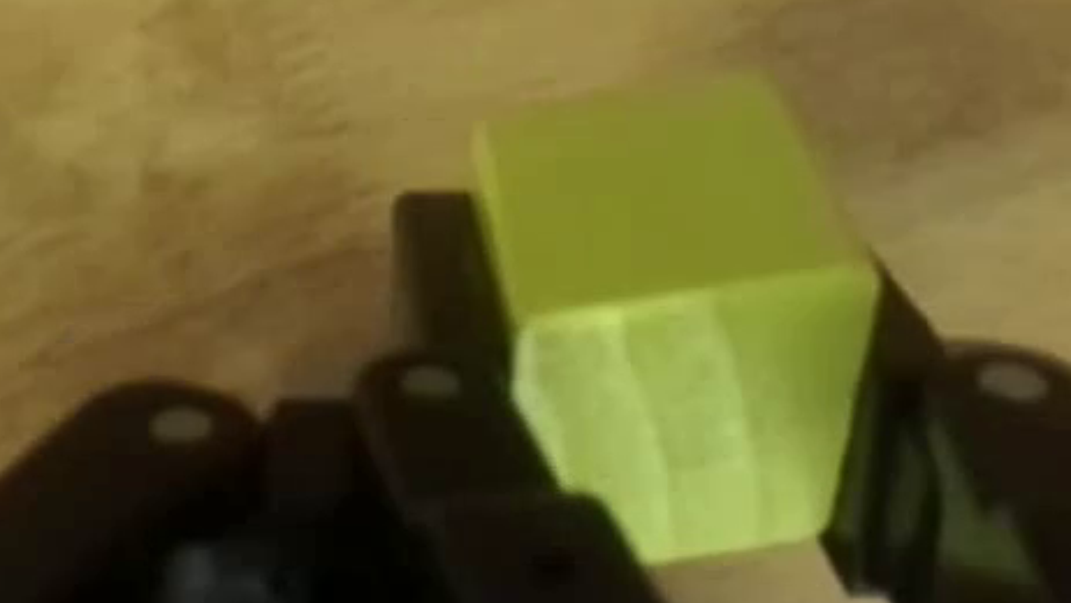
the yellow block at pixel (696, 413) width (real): 0.031 m
